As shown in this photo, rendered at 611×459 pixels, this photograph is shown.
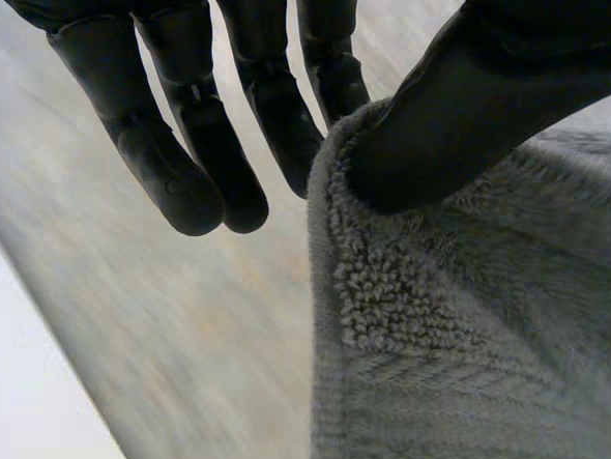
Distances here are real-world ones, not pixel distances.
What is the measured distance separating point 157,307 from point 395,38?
493mm

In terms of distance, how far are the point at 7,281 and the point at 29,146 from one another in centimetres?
18.7

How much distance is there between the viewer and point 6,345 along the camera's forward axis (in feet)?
1.742

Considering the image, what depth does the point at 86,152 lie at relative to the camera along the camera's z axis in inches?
22.34

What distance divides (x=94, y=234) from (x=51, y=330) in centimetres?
14.2

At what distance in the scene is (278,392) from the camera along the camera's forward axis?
1.745 feet

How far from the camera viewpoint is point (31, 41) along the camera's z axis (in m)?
0.576

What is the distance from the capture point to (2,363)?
1.724 feet

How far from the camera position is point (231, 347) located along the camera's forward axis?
1.778 ft

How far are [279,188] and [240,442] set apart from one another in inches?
13.46

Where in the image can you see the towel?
(473, 346)

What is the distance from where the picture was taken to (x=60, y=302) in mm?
552

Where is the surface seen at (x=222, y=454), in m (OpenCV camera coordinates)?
(-0.108, 0.292, 0.521)

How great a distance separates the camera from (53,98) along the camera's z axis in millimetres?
574

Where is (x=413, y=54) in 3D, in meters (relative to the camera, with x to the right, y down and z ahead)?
(0.150, -0.243, 0.564)
